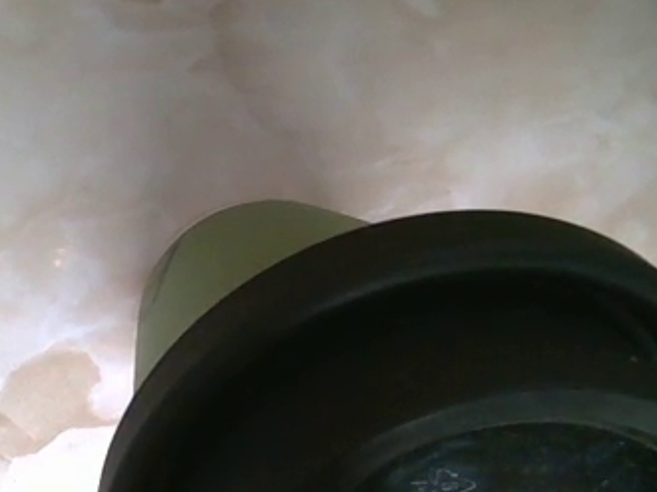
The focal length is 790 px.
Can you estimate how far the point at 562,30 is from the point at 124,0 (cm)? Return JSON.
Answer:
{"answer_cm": 11.5}
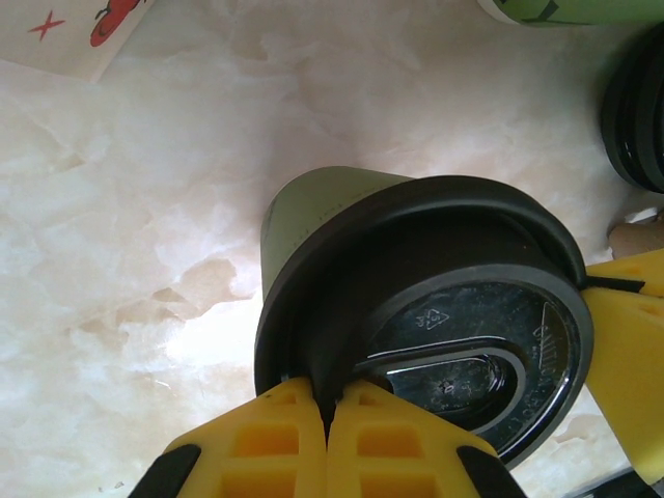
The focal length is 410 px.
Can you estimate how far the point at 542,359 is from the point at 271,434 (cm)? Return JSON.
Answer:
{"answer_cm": 7.0}
